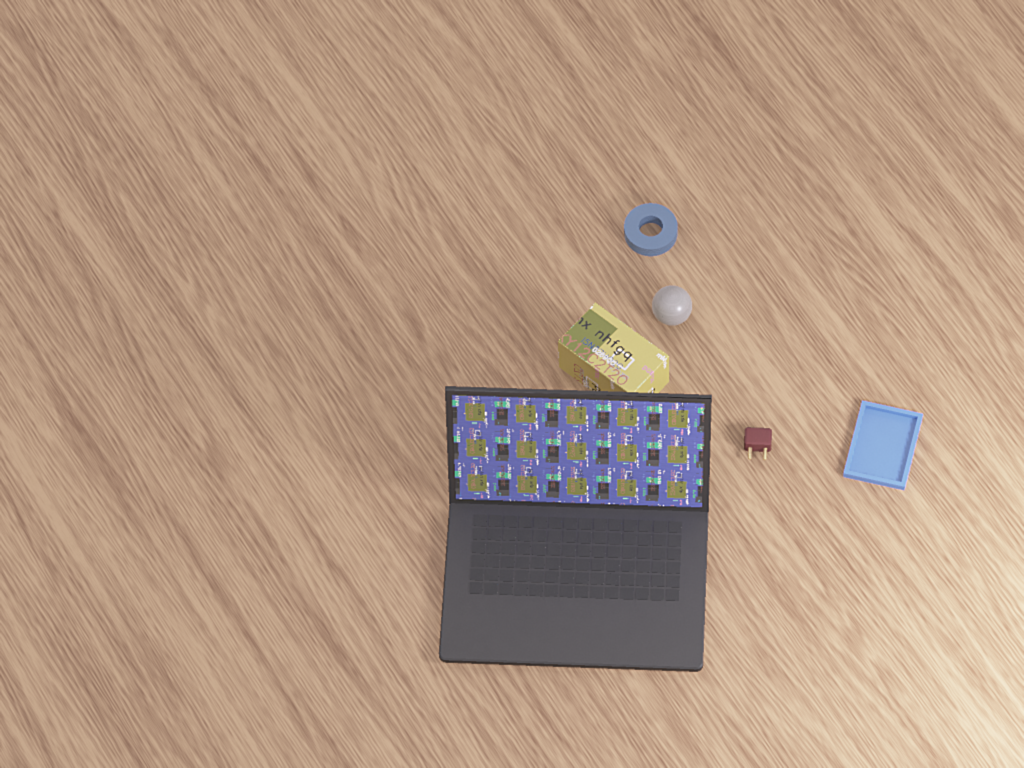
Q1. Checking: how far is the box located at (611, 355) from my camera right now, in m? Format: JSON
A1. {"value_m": 5.08}

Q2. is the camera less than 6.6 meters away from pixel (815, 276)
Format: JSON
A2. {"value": true}

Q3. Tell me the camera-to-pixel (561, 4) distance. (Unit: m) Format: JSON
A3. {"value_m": 5.43}

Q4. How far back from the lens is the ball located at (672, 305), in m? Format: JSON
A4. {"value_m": 5.14}

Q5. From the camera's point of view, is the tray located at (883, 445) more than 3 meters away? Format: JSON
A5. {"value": true}

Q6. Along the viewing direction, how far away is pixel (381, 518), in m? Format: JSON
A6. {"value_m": 5.06}

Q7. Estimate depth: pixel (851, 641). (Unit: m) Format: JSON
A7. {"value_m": 4.95}

